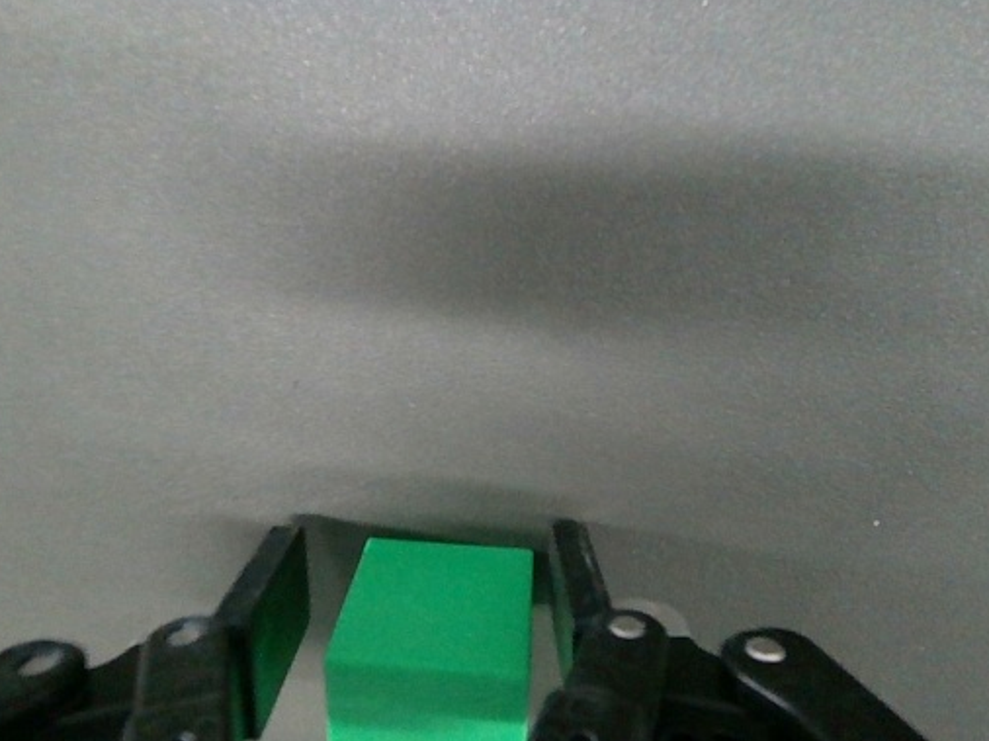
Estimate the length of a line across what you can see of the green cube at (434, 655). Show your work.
Real size ≈ 3.4 cm
Edges: (325, 652), (530, 659)
Apparent size = √((530 - 325)² + (659 - 652)²) = 205 px
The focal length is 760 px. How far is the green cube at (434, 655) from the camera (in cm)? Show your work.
Distance = focal length · real size / apparent size = 760 · 3.4 / 205 = 12.6 cm
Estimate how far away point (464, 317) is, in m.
0.139
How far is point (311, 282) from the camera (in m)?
0.140
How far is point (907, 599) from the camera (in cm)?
14.8
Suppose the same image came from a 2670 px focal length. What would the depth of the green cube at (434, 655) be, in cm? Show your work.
Distance = focal length · real size / apparent size = 2670 · 3.4 / 205 = 44.3 cm
